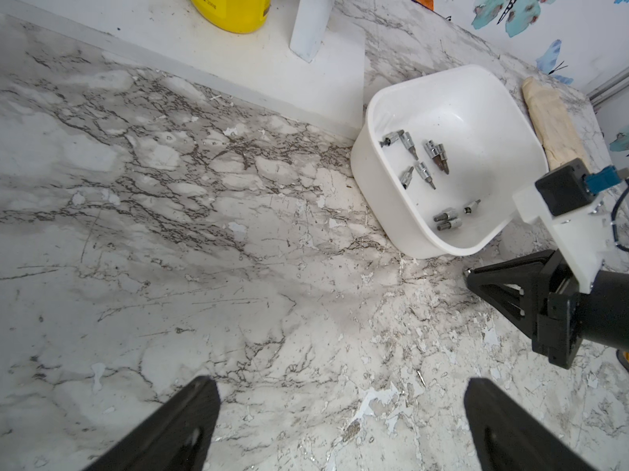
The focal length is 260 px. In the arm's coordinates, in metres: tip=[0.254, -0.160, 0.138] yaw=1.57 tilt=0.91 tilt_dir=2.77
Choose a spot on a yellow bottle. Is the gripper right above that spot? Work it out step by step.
Yellow bottle: pixel (233, 20)
Spot straight below the gripper: (271, 366)
Gap right in the picture ≈ -0.065 m
Gap up in the picture ≈ 0.273 m
Picture right, in the arm's axes = (cos(yaw), sin(yaw)) = (cos(1.57), sin(1.57)) = (0.001, 1.000)
Picture up, in the arm's axes = (-sin(yaw), cos(yaw)) = (-1.000, 0.001)
Move = gap right * picture right + gap up * picture up = -0.065 * (0.001, 1.000) + 0.273 * (-1.000, 0.001) = (-0.273, -0.065) m
New position = tip + move = (0.254, -0.160) + (-0.273, -0.065) = (-0.019, -0.225) m
Length of the move = sqrt((-0.273)^2 + (-0.065)^2) = 0.281 m
Lined up (within 0.02 m)? 0.281 >= 0.02, so no
